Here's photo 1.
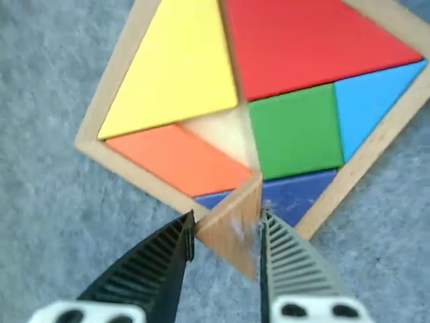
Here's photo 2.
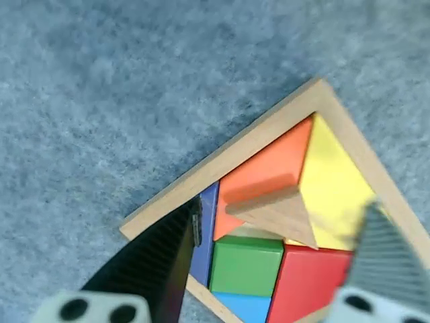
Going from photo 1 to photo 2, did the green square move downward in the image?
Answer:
Yes.
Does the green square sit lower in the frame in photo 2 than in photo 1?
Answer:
Yes.
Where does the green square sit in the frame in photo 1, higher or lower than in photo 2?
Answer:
Higher.
